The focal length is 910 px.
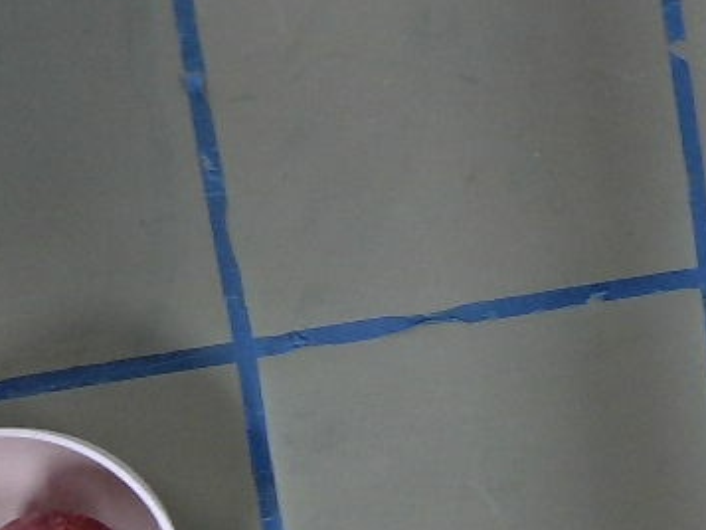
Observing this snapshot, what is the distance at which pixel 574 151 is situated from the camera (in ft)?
1.47

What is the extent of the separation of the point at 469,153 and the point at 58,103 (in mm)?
196

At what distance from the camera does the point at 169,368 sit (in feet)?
1.45

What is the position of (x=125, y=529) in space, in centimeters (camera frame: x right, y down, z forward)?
(-10.8, 12.5, 43.2)

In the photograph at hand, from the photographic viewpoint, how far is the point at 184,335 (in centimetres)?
44.2

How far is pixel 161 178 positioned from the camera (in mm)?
439

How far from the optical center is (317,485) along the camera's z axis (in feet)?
1.47

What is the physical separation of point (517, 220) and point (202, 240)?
0.15 m

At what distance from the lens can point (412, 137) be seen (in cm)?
44.4

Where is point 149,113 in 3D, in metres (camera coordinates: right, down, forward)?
(-0.096, -0.071, 0.438)

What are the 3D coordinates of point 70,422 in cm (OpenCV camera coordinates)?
(-13.6, 7.6, 44.2)

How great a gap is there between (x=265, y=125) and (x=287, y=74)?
1.05 inches

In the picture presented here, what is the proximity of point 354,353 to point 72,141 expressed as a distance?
167 millimetres

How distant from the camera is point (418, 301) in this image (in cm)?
44.7

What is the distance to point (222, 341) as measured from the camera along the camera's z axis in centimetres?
44.3

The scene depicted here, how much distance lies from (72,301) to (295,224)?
0.11 meters

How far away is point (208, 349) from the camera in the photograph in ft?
1.45

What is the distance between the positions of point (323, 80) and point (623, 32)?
0.15 metres
